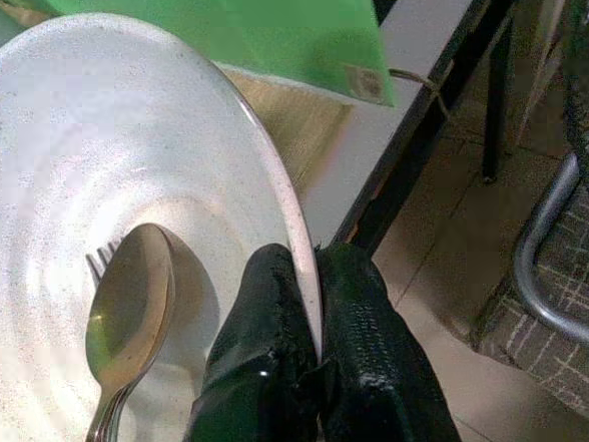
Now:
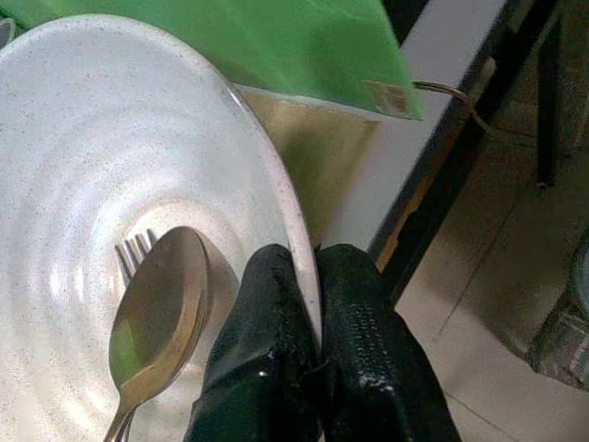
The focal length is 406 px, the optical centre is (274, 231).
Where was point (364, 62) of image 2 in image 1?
[342, 46]
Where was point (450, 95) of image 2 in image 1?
[420, 84]
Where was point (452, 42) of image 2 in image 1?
[423, 34]
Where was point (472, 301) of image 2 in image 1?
[420, 285]
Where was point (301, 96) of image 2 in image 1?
[274, 77]
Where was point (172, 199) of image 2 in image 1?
moved
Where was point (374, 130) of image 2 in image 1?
[346, 115]
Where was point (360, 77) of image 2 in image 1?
[336, 61]
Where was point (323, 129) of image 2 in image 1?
[296, 111]
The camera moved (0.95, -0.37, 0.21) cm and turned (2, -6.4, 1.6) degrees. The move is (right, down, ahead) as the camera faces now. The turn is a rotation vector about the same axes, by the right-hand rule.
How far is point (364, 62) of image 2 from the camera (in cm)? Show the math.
Match in image 1: (342, 46)
Lens distortion: small
Without the rotation = (342, 46) rotated by (-2, 6.4, -1.6) degrees = (383, 56)
Parallax in x = 383 - 364 = 19 px
Pixels from centre = 383 - 274 = 109 px
Depth = (focal length * move right - pixels from centre * move ahead) / parallax = (406 * 0.95 - 109 * 0.21) / 19 = (385.7 - 22.89) / 19 = 362.81 / 19 = 19.1 cm
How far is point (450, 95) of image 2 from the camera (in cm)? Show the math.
Match in image 1: (420, 84)
Lens distortion: small
Without the rotation = (420, 84) rotated by (-2, 6.4, -1.6) degrees = (467, 89)
Parallax in x = 467 - 450 = 17 px
Pixels from centre = 467 - 274 = 193 px
Depth = (focal length * move right - pixels from centre * move ahead) / parallax = (406 * 0.95 - 193 * 0.21) / 17 = (385.7 - 40.53) / 17 = 345.17 / 17 = 20.3 cm
